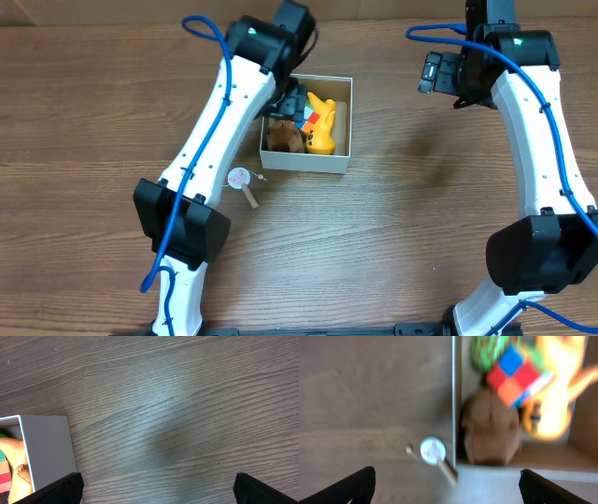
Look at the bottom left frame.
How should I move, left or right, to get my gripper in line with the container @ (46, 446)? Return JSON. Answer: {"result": "left"}
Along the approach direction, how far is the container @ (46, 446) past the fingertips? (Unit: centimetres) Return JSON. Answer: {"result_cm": 13.3}
